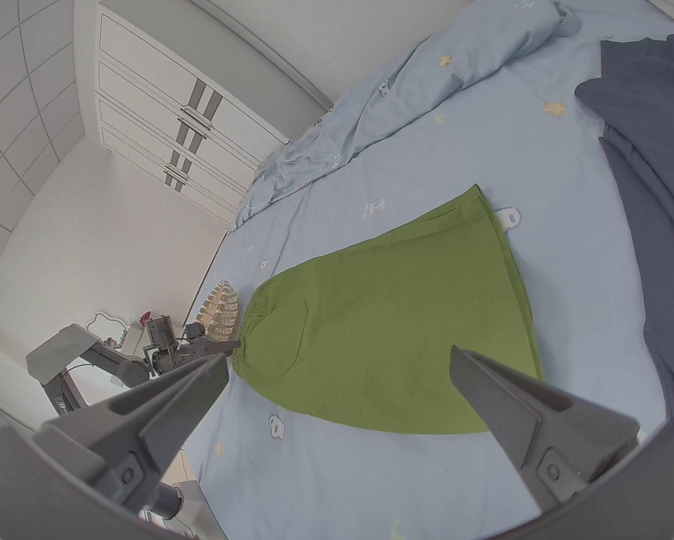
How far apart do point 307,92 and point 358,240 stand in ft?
5.124

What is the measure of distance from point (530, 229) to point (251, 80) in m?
1.581

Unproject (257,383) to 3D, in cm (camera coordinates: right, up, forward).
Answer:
(-13.1, -19.2, 37.7)

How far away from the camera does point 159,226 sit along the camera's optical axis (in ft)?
8.326

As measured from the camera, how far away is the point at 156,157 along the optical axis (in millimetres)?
1656

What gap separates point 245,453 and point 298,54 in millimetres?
1880

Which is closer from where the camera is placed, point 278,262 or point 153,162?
point 278,262

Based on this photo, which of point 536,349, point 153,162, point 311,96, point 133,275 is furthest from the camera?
point 133,275

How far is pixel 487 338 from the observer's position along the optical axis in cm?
17.0

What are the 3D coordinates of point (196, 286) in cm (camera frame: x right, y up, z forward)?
(-193.2, -26.0, 301.9)

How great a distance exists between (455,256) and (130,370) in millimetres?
594

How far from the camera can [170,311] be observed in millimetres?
2891

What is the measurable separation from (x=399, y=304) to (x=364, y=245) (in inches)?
5.35

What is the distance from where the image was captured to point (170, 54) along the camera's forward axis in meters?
0.794

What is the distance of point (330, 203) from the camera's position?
56.1 cm

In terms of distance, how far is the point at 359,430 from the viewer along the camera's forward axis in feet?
0.834

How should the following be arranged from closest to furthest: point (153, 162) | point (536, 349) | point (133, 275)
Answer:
point (536, 349) → point (153, 162) → point (133, 275)

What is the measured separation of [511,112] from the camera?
26.6 cm

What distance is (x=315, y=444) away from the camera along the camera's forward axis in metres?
0.284

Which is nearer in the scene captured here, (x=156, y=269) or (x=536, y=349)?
(x=536, y=349)

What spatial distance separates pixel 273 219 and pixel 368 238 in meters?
0.531

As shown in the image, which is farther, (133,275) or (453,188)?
(133,275)

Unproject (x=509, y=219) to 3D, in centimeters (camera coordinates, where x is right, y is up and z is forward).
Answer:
(19.3, 5.2, 22.9)
